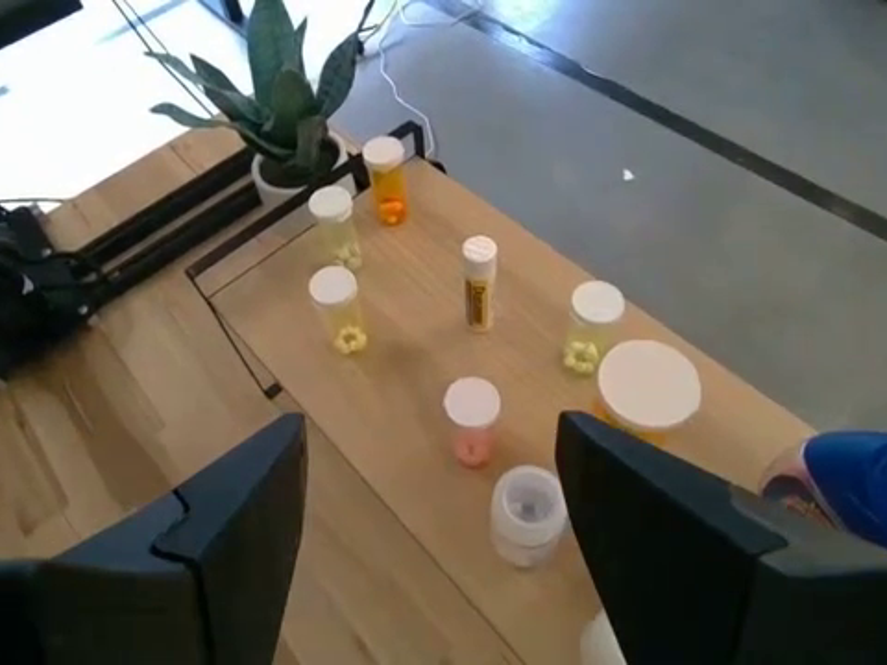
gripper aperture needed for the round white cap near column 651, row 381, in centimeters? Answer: Something like 4.4 cm.
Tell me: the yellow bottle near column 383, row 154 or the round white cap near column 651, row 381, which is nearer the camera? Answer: The round white cap is closer.
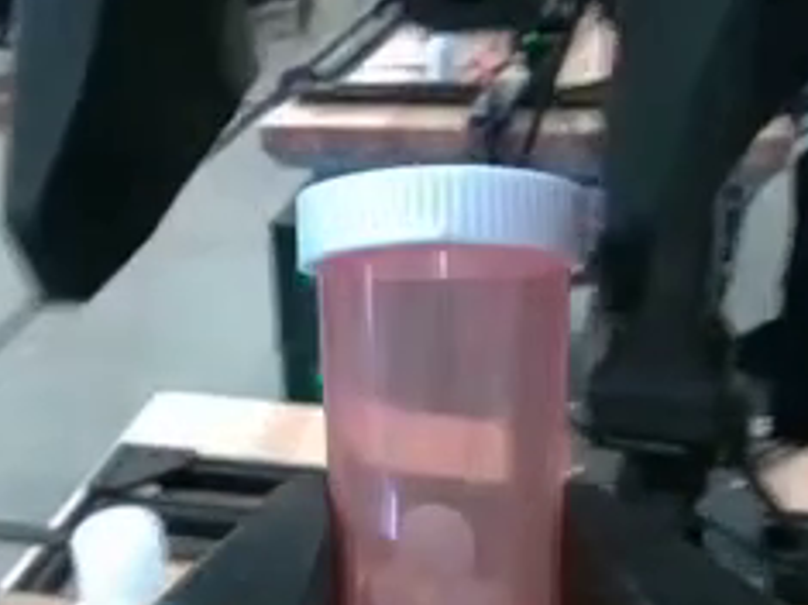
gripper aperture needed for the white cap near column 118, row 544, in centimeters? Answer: Something like 3.3 cm.
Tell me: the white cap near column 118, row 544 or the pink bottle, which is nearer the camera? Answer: The pink bottle is closer.
